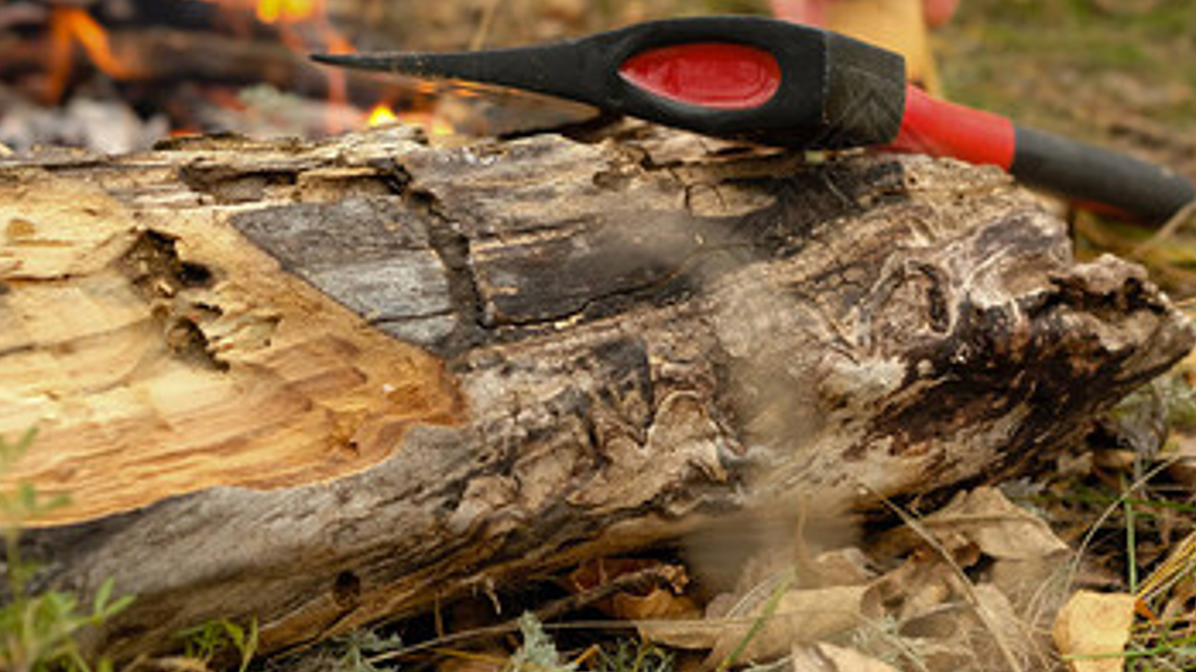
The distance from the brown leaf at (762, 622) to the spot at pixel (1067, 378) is 0.122 m.
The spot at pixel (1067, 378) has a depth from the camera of 0.462 m.
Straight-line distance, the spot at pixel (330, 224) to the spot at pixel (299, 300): 0.024 m.
